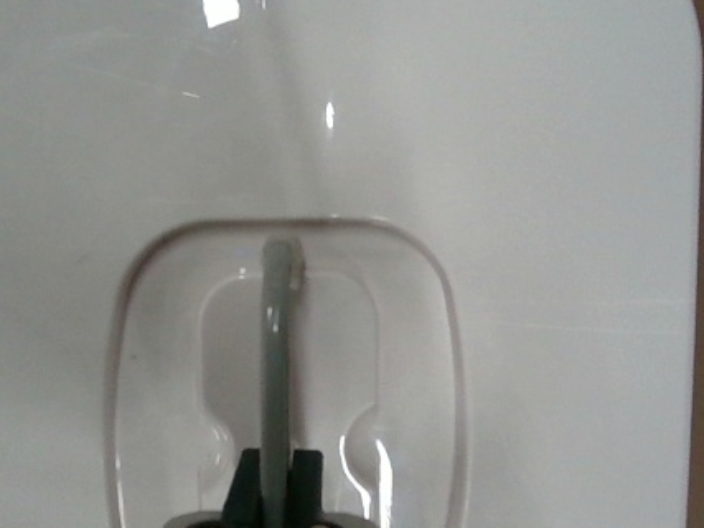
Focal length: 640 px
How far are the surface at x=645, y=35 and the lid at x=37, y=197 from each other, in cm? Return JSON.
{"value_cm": 15.9}
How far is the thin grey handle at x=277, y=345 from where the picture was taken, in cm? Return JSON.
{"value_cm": 15.5}
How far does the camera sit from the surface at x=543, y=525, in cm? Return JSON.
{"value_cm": 17.6}
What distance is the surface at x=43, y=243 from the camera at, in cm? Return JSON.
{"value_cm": 15.5}
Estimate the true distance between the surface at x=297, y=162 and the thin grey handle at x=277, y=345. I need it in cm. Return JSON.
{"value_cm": 4.6}
